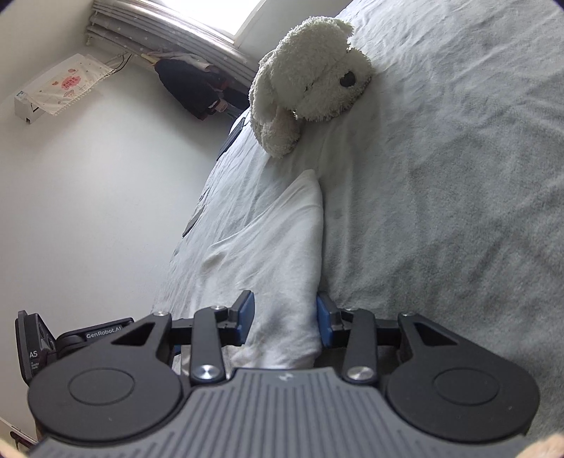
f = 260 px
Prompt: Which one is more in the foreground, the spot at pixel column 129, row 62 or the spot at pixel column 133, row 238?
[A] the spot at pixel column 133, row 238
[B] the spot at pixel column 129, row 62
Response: A

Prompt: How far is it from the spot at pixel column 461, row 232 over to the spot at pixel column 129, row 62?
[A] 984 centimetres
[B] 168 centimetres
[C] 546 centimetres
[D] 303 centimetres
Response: D

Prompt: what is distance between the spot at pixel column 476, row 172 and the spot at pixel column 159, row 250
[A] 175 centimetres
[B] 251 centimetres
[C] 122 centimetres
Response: A

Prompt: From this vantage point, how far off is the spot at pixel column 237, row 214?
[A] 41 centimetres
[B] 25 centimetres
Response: A

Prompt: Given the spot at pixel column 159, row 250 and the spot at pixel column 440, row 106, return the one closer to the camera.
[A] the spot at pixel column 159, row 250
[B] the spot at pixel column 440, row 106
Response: B

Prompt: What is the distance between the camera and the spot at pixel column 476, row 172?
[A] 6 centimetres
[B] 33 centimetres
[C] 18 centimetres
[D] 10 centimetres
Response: D

